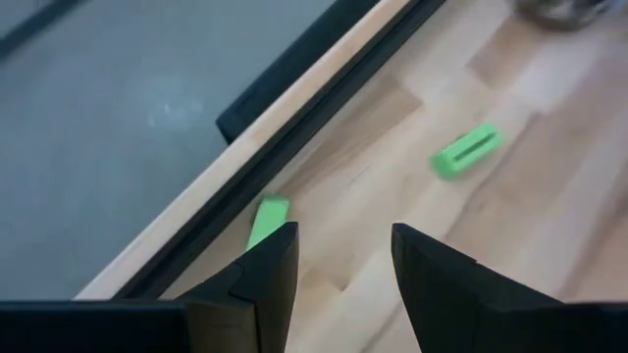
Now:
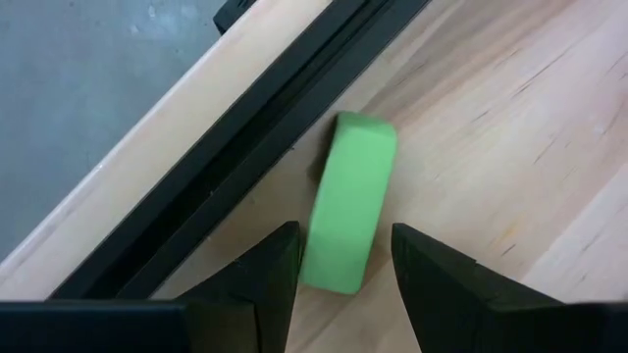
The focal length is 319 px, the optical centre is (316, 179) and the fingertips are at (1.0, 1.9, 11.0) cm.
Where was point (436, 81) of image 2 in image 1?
[311, 177]
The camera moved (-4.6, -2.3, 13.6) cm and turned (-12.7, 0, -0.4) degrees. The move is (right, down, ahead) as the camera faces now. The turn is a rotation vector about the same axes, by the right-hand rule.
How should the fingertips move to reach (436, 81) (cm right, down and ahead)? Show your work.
Same point in image 1: (311, 177)
Lens distortion: small
Without the rotation = (311, 177) rotated by (12.7, 0, 0.4) degrees = (311, 105)
Shift in x = 311 − 436 = -125 px
Pixels from centre = 311 − 316 = -5 px
Depth = (focal length × move right − pixels from centre × move ahead) / shift = (319 × (-4.6) − (-5) × 13.6) / (-125) = (-1467.4 − (-68)) / (-125) = -1399.4 / (-125) = 11.2 cm
Right of the camera = (x − centre x) × depth / focal length = (436 − 316) × 11.2 / 319 = 4.2 cm
Down from the camera = (y − centre y) × depth / focal length = (81 − 179) × 11.2 / 319 = -3.4 cm
From the fingertips = (right, down, depth) − fingertips = (4.2, -3.4, 11.2) − (1.0, 1.9, 11.0) = (3.2, -5.3, 0.2) cm
Is that point where the fingertips would close? no
